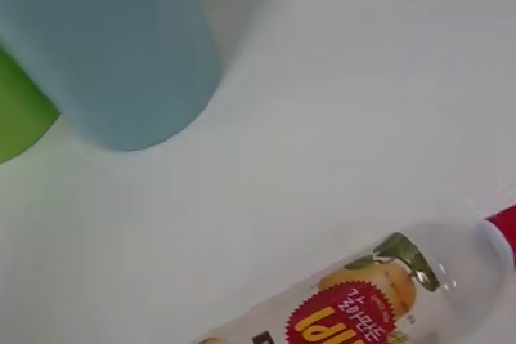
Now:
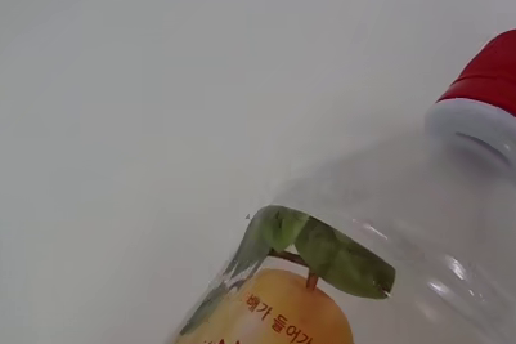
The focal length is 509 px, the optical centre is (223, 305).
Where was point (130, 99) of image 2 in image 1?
[329, 156]
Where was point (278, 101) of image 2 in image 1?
[404, 182]
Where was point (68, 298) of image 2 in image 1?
[266, 242]
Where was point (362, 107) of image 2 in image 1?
[443, 199]
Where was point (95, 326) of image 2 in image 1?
[276, 259]
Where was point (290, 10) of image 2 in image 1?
[426, 140]
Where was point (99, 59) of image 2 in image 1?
[319, 130]
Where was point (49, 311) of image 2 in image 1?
[254, 245]
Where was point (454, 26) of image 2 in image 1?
[502, 175]
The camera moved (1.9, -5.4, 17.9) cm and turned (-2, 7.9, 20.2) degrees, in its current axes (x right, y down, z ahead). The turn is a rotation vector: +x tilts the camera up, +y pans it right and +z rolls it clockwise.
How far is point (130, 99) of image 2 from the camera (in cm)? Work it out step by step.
Match in image 1: (329, 156)
Lens distortion: small
With the camera's turn undone = (329, 156) rotated by (2, -7.9, -20.2) degrees = (199, 123)
Disparity in x = 199 - 130 = 69 px
Pixels from centre = 199 - 223 = -24 px
Depth = (focal length * move right - pixels from centre * move ahead) / disparity = (509 * 1.9 - (-24) * 17.9) / 69 = (967.1 - (-429.6)) / 69 = 1396.7 / 69 = 20.2 cm
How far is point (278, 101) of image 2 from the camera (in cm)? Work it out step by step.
Match in image 1: (404, 182)
Lens distortion: small
With the camera's turn undone = (404, 182) rotated by (2, -7.9, -20.2) degrees = (276, 126)
Disparity in y = 126 - 101 = 25 px
Pixels from centre = 126 - 305 = -179 px
Depth = (focal length * move down - pixels from centre * move ahead) / disparity = (509 * (-5.4) - (-179) * 17.9) / 25 = (-2748.6 - (-3204.1)) / 25 = 455.5 / 25 = 18.2 cm
